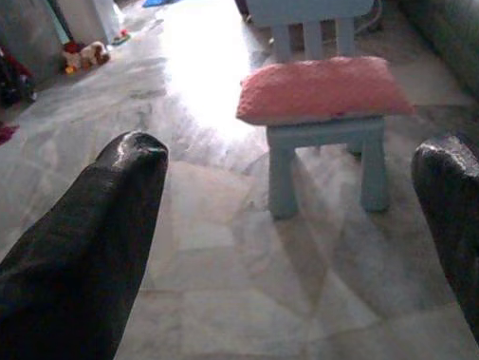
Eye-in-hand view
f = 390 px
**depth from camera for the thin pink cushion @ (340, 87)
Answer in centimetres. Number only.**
94.2

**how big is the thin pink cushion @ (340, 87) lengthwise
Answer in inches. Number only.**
15.1

